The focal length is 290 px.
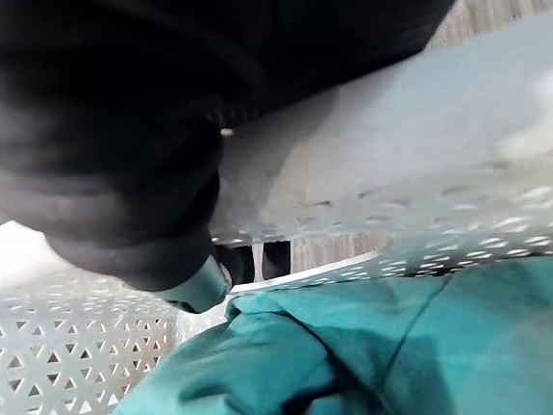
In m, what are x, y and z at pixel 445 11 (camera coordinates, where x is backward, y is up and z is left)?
(-0.053, 0.034, -0.029)

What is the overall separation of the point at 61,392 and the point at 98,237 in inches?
7.05

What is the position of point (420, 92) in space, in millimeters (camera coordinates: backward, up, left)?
(-58, 22, -28)

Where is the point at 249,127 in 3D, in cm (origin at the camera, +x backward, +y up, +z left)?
(-7.3, 2.0, 0.7)

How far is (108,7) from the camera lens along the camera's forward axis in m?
0.034

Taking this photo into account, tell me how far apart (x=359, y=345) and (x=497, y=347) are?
50 millimetres

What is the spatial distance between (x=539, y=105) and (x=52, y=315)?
0.761 ft

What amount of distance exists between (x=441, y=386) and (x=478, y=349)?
0.066 ft

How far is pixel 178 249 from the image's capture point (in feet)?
0.215

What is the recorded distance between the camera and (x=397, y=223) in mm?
89

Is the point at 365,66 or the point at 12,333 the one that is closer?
the point at 365,66

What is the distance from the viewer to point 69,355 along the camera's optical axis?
0.569 feet

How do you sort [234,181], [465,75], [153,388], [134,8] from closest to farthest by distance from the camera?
[134,8]
[465,75]
[234,181]
[153,388]

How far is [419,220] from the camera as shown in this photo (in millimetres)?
88

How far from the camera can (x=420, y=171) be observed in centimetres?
6.2

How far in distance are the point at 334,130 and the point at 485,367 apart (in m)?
0.108

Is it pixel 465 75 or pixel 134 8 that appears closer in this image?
pixel 134 8

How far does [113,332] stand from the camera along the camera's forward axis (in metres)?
0.204

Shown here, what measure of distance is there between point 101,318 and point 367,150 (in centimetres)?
21.3

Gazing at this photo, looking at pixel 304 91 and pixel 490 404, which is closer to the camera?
pixel 304 91

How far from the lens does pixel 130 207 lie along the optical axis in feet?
0.165

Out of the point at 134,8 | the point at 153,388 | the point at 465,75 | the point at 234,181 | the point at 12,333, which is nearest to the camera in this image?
the point at 134,8

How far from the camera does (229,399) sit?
9.1cm
